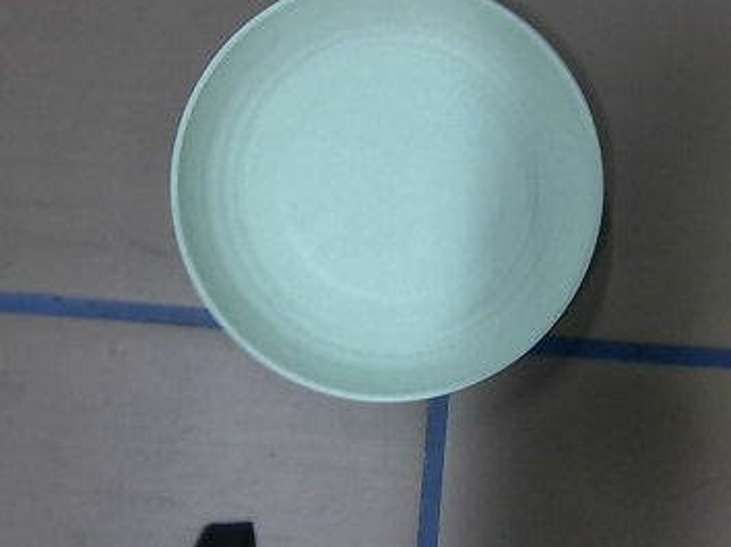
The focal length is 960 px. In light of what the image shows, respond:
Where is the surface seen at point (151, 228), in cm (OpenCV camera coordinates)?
(-10.4, -2.3, 48.3)

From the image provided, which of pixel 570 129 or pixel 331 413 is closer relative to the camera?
pixel 570 129

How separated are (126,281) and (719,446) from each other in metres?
0.30

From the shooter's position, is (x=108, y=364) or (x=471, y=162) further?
(x=108, y=364)

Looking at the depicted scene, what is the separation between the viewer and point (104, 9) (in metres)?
0.48

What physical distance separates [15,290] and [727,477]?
0.36 m

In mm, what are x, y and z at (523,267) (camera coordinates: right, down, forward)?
(76, -3, 455)

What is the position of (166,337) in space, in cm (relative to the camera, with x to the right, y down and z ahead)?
(-9.7, 3.1, 48.7)

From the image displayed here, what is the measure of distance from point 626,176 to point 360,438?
0.599 feet

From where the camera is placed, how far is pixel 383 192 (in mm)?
465

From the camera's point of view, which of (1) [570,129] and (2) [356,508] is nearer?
(1) [570,129]

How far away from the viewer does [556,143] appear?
1.450 ft

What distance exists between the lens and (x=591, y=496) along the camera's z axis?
0.47m

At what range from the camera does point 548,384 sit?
465 millimetres

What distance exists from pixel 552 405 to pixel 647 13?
7.74 inches

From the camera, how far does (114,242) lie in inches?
19.14

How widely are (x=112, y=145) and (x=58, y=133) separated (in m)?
0.03

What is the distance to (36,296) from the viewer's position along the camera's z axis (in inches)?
19.42

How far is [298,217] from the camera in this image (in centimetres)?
47.1

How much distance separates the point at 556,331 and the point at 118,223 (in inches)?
8.70

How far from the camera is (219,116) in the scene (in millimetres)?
459
